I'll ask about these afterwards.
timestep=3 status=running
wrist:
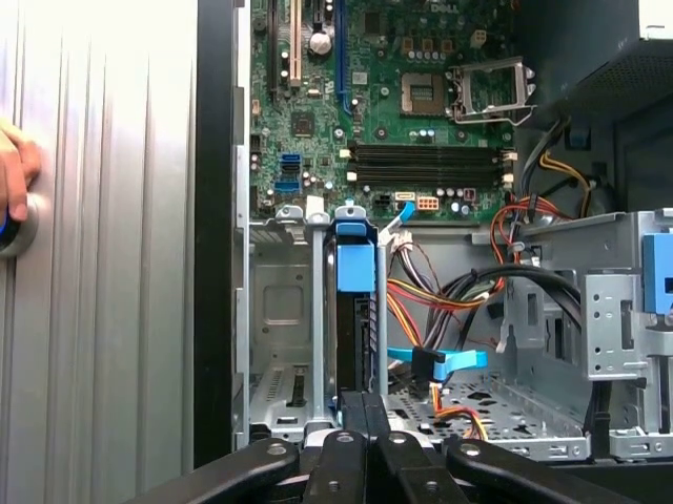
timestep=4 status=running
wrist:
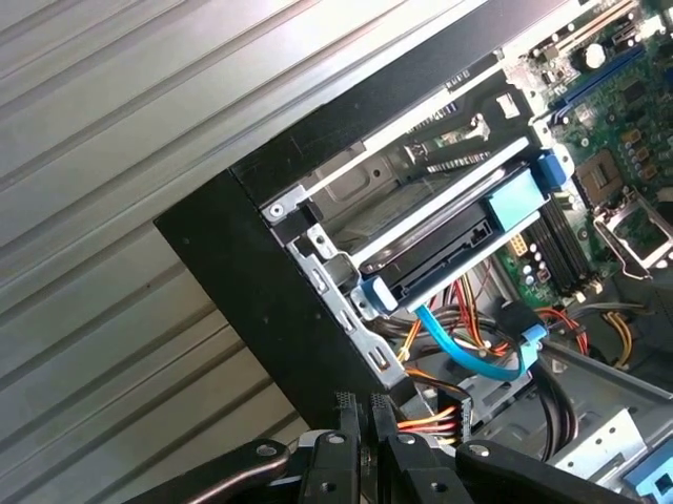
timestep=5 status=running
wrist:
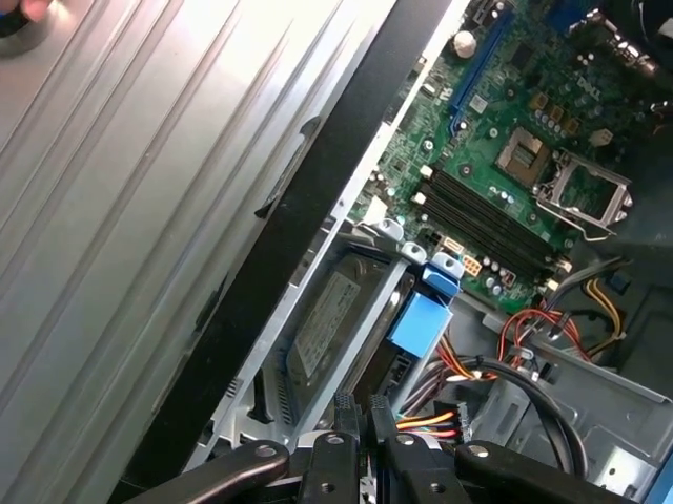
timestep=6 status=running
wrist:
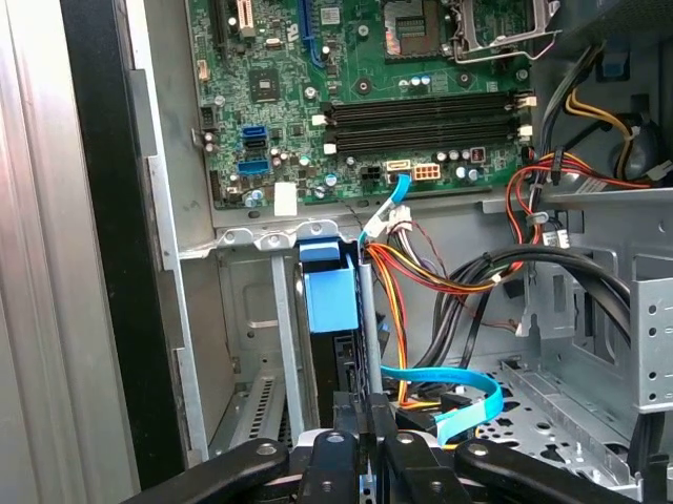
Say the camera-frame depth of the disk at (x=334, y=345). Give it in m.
0.189
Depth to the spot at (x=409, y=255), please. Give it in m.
0.307
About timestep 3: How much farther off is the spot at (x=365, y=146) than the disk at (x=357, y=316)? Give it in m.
0.137
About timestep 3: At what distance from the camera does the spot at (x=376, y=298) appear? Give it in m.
0.243
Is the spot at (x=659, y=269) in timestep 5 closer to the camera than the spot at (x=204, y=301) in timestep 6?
No
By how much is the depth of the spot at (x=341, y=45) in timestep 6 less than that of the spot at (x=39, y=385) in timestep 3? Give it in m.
0.066
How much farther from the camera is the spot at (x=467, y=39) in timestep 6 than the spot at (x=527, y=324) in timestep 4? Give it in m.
0.138
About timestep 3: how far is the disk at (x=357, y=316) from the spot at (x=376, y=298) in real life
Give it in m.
0.016
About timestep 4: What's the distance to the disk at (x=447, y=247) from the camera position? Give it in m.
0.205
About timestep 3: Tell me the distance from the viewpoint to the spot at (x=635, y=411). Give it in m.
0.246
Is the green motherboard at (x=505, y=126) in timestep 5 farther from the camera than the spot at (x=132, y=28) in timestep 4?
Yes
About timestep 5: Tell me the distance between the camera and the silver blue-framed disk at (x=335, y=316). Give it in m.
0.266
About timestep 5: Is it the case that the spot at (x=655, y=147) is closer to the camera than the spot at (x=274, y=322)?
No
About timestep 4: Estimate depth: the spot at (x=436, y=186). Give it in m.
0.261
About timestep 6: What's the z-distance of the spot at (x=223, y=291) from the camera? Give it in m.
0.338
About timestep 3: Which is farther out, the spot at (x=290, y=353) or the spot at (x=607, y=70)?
spot at (x=290, y=353)
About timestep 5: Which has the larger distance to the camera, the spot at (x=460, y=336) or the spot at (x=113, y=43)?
spot at (x=460, y=336)
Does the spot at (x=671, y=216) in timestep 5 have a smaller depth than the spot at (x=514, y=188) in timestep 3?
Yes
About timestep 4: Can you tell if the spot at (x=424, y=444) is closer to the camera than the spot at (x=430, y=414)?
Yes
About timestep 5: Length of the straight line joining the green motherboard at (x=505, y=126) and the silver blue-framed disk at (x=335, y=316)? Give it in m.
0.226
